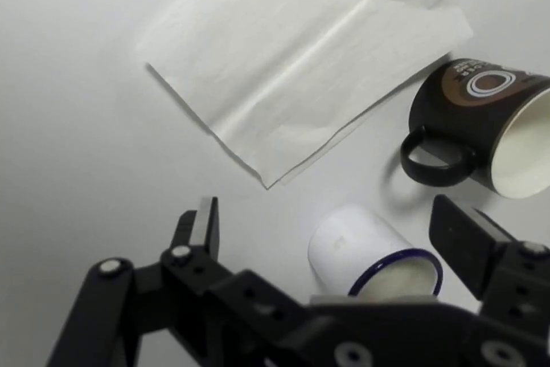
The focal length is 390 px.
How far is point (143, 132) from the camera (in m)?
0.280
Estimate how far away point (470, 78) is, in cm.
30.4
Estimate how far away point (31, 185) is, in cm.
27.0
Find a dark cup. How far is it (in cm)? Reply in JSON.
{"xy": [483, 116], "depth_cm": 27.9}
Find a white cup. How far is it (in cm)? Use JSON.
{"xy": [354, 244], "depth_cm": 32.8}
